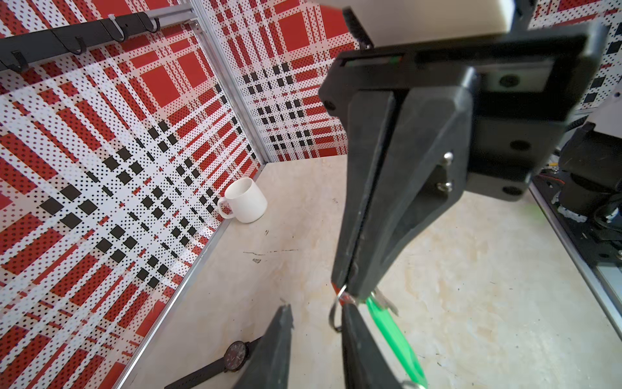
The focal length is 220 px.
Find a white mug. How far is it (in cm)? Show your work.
Pixel: (245, 197)
Opposite edges: (228, 186), (254, 220)
Apparent span = sqrt((254 - 228)**2 + (220 - 186)**2) = 43 px
Physical span ~ 11.0 cm
Distance = focal length * physical span / apparent span = 220 * 11.0 / 43 = 56.3 cm
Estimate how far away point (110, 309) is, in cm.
42.8
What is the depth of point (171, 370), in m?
0.385
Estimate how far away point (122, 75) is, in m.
0.448
